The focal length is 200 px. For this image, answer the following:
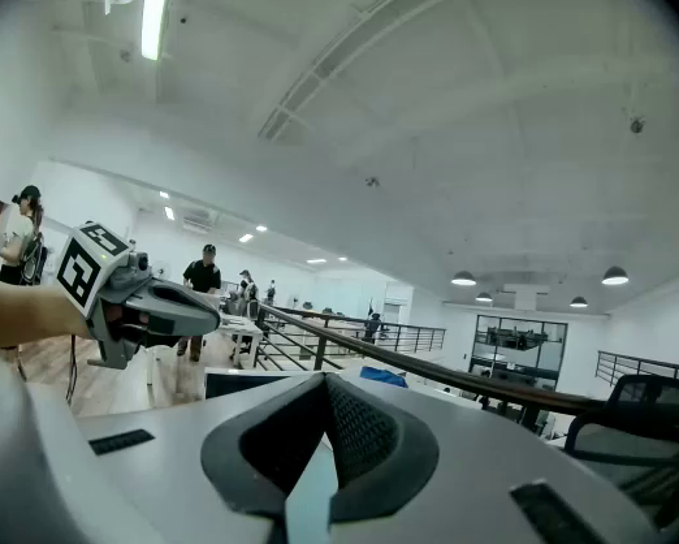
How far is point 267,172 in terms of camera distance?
2697 millimetres

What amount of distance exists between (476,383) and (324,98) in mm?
3021

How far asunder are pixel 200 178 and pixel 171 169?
1.480 ft

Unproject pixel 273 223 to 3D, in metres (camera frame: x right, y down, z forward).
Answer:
(-1.030, -0.776, 2.953)

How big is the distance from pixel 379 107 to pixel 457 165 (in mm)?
1415

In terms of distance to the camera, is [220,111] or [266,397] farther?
[220,111]

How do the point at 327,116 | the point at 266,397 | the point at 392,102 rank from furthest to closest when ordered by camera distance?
1. the point at 327,116
2. the point at 392,102
3. the point at 266,397

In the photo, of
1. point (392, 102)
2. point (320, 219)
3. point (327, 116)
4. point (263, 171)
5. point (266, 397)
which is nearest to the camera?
point (266, 397)

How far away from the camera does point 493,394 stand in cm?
61.3

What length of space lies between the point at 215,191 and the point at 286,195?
107.5cm

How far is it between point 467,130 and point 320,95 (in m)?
1.865

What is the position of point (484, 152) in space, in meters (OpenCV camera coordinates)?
(1.987, -1.627, 2.122)

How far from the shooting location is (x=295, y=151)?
281.9 cm

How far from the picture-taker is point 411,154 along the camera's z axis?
8.418 feet

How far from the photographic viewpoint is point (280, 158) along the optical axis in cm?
273.9

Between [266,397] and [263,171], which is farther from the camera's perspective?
[263,171]

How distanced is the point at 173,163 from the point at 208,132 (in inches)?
26.05

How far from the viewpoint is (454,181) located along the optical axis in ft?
9.129

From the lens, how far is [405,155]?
8.617ft

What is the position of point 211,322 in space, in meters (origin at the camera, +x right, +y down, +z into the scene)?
(-0.144, 0.056, 0.192)

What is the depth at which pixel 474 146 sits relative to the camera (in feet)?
6.887

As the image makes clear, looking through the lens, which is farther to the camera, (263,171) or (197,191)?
(263,171)

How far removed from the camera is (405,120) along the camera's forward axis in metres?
2.086
